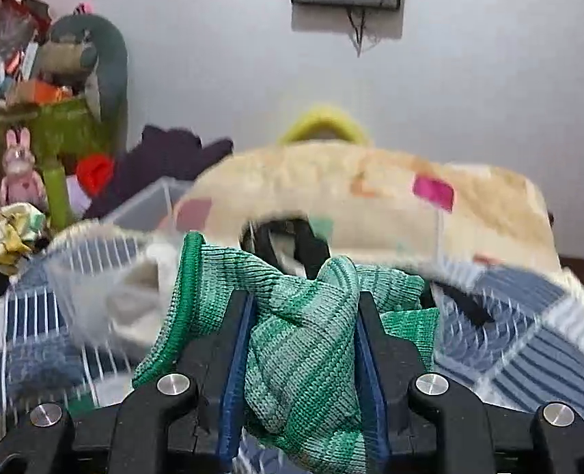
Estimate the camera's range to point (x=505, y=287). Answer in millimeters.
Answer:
310
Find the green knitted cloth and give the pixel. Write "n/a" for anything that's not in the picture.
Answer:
(x=302, y=352)
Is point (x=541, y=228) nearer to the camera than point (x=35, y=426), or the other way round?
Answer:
point (x=35, y=426)
